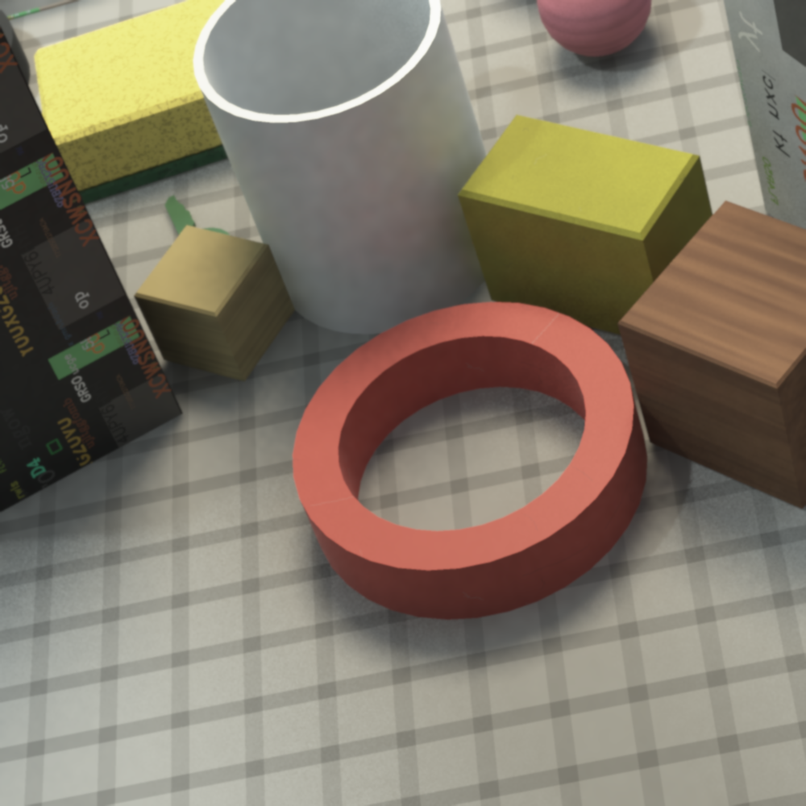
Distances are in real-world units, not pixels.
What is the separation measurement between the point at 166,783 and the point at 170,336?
0.542ft

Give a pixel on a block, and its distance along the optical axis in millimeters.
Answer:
(580, 218), 767 millimeters

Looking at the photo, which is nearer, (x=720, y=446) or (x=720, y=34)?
(x=720, y=446)

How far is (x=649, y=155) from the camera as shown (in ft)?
2.55

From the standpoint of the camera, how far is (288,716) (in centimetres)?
73.4

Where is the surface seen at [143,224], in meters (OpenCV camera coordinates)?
(-0.091, -0.063, 0.893)

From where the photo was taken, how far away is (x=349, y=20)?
0.83 m

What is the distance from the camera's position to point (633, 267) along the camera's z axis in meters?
0.77

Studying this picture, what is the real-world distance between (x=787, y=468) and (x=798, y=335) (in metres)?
0.04

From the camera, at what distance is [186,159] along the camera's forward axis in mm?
902

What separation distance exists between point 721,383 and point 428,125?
0.430 feet

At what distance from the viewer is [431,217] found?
80.0 centimetres

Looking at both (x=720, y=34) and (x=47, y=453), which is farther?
(x=720, y=34)

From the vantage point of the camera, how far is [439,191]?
797 mm

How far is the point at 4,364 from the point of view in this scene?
780mm

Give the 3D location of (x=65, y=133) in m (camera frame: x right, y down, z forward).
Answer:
(-0.117, -0.094, 0.885)

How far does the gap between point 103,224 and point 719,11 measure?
22.9 centimetres
